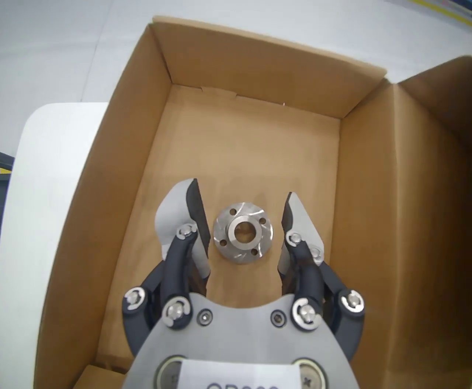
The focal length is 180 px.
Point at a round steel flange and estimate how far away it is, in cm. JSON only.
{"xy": [243, 231], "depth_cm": 17.3}
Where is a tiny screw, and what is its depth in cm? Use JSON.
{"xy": [205, 316], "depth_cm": 6.4}
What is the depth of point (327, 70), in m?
0.15
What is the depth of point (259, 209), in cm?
17.1
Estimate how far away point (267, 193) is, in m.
0.18
